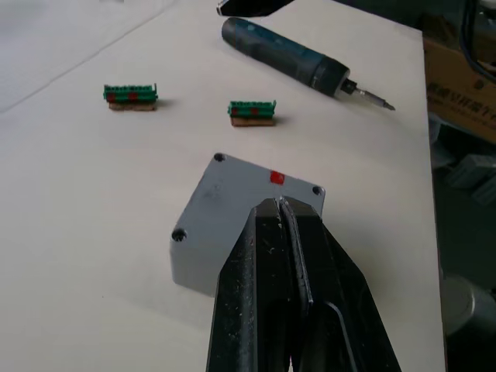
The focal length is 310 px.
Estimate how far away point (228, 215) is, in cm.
17.3
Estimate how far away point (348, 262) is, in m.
0.068
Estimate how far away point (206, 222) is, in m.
0.168
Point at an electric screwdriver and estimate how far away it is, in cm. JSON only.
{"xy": [315, 70], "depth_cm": 35.0}
